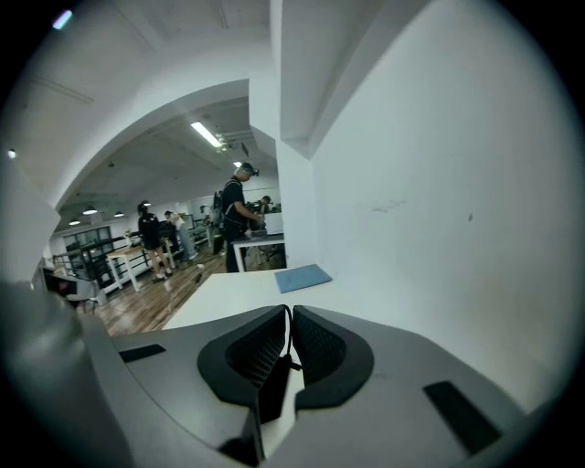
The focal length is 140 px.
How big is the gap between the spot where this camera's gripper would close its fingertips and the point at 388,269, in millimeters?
229

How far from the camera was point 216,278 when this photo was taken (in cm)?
59.7

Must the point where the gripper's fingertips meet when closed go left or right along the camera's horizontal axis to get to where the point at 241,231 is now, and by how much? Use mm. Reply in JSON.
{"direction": "left", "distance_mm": 588}

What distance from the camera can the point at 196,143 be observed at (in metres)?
2.806

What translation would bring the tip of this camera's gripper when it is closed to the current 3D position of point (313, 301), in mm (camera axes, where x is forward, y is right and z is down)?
(297, 80, 143)

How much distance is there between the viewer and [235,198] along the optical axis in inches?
58.83

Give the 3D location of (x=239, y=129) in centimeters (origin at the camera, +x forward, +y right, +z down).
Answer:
(267.3, -121.0, -261.3)

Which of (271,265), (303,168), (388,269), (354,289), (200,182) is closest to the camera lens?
(388,269)

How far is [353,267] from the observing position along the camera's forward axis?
1.233 feet

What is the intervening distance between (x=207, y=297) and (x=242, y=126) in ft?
11.938

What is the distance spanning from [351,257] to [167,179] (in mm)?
6261

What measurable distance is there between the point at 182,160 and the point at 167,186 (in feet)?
4.133

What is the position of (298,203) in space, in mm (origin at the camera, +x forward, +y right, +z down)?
(769, 51, -200)

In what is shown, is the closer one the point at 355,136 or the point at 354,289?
the point at 355,136

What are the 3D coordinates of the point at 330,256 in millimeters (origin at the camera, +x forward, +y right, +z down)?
(583, 178, 79)

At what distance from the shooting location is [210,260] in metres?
2.904

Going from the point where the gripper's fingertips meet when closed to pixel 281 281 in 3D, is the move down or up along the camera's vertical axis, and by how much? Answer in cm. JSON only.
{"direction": "down", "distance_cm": 11.6}

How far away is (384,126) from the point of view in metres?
0.172

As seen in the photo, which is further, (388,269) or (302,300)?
(302,300)

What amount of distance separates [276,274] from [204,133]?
315.6cm

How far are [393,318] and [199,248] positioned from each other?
5.073 meters

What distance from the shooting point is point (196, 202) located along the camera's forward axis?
13.913 ft

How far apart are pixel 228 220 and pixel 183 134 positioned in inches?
116.68

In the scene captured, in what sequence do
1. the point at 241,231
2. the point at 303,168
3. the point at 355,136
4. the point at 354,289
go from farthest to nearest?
the point at 241,231 > the point at 303,168 > the point at 354,289 > the point at 355,136

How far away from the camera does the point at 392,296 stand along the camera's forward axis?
0.697ft

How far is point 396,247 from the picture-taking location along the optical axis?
204mm

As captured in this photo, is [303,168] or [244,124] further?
[244,124]
